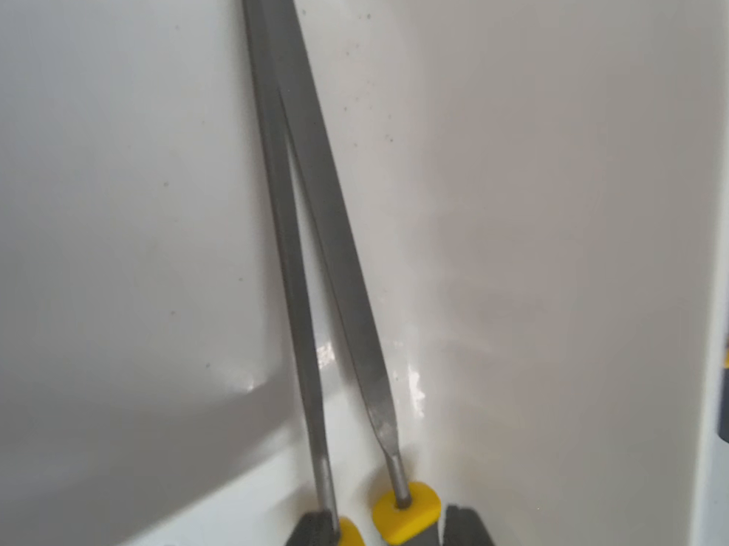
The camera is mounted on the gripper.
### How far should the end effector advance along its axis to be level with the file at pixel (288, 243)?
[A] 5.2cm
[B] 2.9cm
[B]

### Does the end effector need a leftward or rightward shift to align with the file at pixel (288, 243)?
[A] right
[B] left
[B]

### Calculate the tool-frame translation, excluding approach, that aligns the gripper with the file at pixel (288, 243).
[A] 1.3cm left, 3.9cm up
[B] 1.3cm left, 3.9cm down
[A]

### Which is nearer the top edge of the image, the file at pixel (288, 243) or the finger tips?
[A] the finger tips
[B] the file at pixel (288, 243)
[B]

